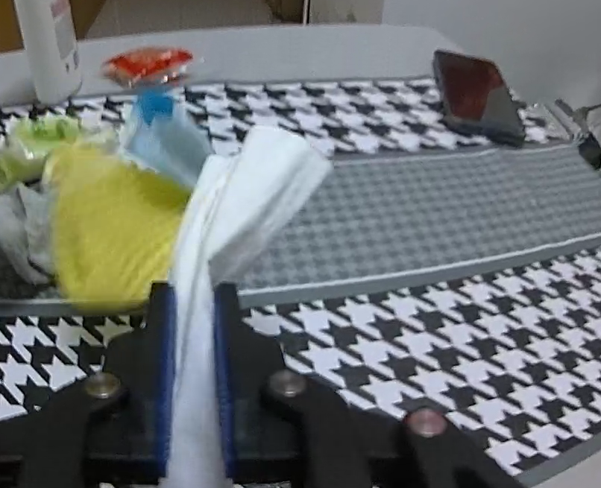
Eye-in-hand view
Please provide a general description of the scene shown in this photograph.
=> A dark gripper holds a piece of white material above a table with a black, white and grey patterned covering. Several items rest on the table, including a bundle of yellow, blue, green and grey materials on the left and a dark phone on the right. A red packet and part of a white bottle are visible towards the back.
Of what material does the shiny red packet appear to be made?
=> Thin plastic
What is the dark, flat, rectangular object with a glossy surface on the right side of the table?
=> A mobile phone
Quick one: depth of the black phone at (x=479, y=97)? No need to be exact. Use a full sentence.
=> The camera's distance to the black phone at (x=479, y=97) comes out to 39 centimeters.
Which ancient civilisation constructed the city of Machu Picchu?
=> The Inca civilisation
